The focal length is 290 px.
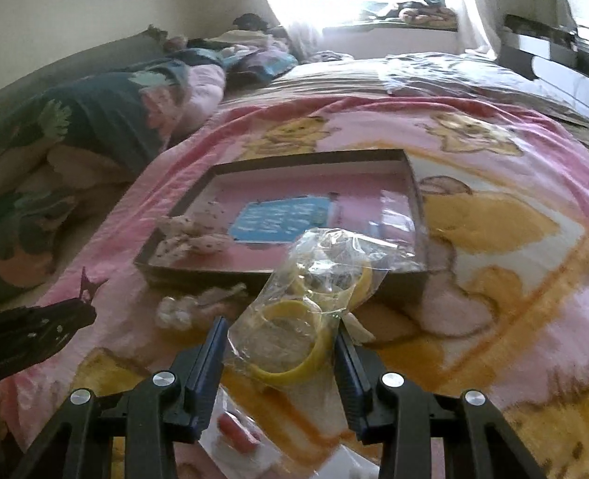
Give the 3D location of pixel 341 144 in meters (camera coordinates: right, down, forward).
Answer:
(0.085, -0.169, 0.489)

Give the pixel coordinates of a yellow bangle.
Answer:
[298,372]

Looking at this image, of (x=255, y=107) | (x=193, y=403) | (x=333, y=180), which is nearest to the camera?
(x=193, y=403)

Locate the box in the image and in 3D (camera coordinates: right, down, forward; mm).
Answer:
[187,208], at (-152, -45, 390)

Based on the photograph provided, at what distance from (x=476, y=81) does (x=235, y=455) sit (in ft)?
3.806

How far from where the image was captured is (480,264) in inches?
9.40

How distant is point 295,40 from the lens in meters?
2.148

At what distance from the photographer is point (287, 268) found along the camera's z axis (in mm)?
128

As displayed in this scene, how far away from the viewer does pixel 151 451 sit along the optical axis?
0.046m

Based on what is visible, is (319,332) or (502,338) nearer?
(319,332)

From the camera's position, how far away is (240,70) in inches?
45.28

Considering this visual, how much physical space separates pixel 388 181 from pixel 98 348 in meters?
0.410

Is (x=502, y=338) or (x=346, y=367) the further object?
(x=502, y=338)

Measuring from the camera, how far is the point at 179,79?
60.1 cm

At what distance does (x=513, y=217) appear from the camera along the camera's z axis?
270 millimetres

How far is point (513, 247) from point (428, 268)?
13.8 centimetres

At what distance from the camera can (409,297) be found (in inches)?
8.73

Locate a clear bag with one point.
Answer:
(309, 292)

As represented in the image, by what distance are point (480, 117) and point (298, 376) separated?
0.672m

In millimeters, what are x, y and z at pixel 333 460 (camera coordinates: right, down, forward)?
(26, 132, 135)
